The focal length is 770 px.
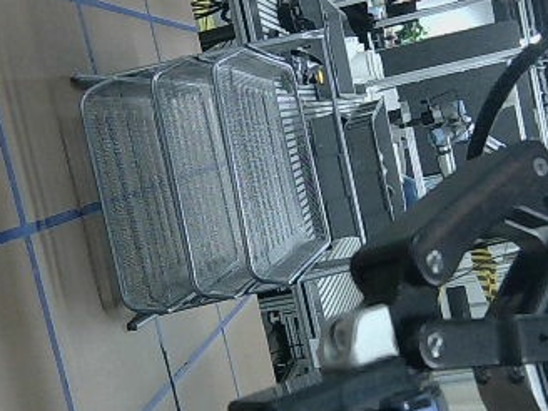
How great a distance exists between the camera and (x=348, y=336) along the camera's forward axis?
0.601ft

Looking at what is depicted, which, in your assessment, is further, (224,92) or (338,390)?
(224,92)

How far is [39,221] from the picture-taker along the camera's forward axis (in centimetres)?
73.7

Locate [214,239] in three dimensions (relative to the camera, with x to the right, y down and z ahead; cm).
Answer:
(-7.1, 4.1, 92.6)

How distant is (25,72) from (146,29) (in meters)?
0.388

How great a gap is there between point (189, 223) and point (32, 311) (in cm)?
22.8

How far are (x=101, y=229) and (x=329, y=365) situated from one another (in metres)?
0.704

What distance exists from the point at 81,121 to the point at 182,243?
0.177 metres

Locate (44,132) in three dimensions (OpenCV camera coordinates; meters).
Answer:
(-0.229, -0.073, 0.780)

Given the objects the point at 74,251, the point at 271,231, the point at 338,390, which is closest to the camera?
the point at 338,390

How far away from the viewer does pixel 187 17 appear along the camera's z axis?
1337mm

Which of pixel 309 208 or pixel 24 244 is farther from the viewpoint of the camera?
pixel 309 208

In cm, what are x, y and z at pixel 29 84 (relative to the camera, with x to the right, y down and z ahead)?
(-24.1, -11.9, 76.9)

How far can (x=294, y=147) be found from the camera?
3.820 feet

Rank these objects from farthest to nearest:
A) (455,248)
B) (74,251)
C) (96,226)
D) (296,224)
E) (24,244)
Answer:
1. (296,224)
2. (96,226)
3. (74,251)
4. (24,244)
5. (455,248)

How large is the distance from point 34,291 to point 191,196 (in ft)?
0.774

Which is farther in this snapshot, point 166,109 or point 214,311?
point 214,311

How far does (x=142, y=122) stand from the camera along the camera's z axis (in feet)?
2.902

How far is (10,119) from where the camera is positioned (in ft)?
2.380

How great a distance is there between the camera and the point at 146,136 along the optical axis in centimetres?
88.4

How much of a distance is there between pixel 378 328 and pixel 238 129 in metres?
0.761

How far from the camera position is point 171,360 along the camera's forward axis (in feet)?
3.225

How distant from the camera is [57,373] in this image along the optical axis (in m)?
0.718
